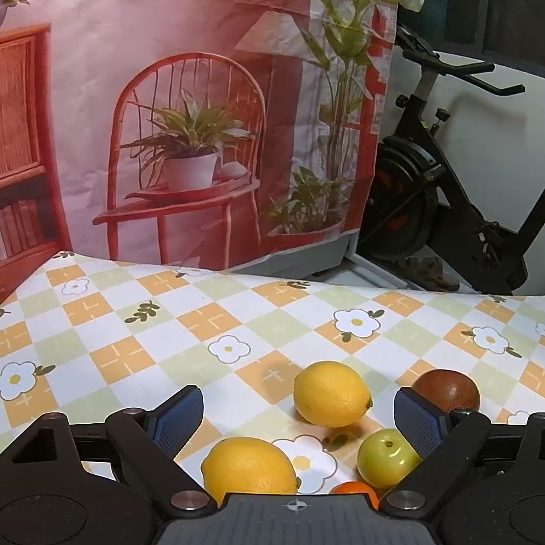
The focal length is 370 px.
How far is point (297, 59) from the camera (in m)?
0.829
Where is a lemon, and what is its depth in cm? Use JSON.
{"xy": [330, 395], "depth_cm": 30.7}
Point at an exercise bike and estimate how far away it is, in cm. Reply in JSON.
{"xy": [407, 216], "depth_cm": 134.3}
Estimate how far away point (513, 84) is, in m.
1.050
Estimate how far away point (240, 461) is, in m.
0.244
